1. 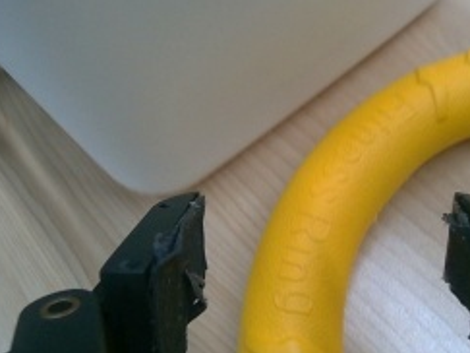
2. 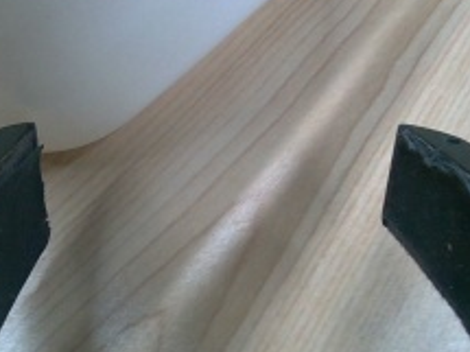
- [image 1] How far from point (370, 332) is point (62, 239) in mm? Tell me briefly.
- The distance from point (62, 239) to point (370, 332) is 163 millimetres.
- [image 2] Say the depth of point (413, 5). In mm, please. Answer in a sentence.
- From where the picture was taken, point (413, 5) is about 173 millimetres away.
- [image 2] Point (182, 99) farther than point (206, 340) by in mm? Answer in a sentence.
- Compared with point (206, 340), point (182, 99) is farther from the lens by 29 millimetres.
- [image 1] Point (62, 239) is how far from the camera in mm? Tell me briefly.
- The camera is separated from point (62, 239) by 232 millimetres.
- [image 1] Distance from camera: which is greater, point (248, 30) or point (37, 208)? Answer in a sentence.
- Of point (248, 30) and point (37, 208), the one sitting further away is point (37, 208).
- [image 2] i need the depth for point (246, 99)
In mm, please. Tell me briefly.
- The picture puts point (246, 99) at a depth of 145 millimetres.
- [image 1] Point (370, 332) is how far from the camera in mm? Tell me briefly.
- Point (370, 332) has a depth from the camera of 175 millimetres.
